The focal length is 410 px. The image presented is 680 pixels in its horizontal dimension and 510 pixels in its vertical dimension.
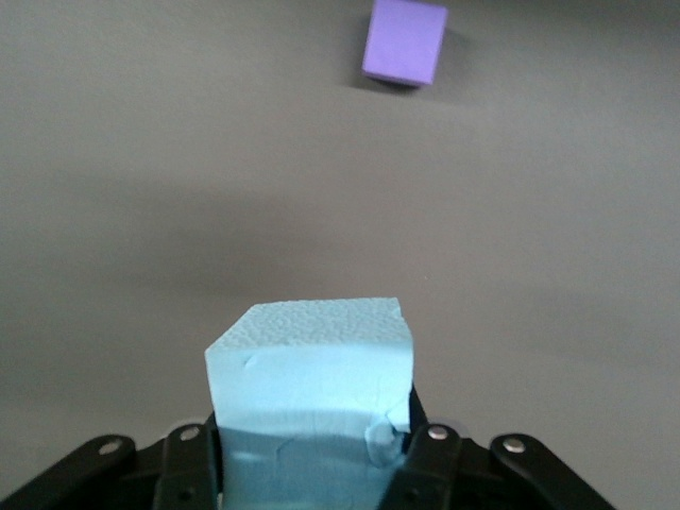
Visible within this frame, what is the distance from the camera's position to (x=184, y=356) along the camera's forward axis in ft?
1.744

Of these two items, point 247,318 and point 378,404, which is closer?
point 378,404

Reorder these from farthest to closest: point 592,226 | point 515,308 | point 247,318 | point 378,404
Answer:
point 515,308, point 592,226, point 247,318, point 378,404

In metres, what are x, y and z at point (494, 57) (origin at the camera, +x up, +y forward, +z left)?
(0.196, 0.402, -0.150)

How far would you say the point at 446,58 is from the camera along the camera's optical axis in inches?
15.94

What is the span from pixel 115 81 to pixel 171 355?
330mm

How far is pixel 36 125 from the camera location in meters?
0.448

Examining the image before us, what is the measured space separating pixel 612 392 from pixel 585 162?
296 mm

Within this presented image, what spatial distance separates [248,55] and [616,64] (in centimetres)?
36.4

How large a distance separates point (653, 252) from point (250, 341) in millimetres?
506

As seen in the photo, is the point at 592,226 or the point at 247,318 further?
the point at 592,226

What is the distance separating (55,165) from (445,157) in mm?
435

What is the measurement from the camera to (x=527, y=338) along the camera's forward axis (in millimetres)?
496

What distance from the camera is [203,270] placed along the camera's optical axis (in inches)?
19.36

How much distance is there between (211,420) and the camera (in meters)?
0.126

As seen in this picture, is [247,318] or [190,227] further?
[190,227]

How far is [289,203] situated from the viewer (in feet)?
1.508

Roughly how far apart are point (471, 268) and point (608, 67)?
0.240 meters

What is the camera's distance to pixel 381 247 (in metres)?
0.470

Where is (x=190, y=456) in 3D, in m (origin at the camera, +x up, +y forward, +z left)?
(-0.052, 0.106, 0.039)

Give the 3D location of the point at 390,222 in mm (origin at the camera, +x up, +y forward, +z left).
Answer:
(38, 460, -53)

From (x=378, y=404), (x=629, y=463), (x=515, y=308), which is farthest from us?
(x=629, y=463)

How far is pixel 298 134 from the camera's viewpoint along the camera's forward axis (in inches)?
17.14
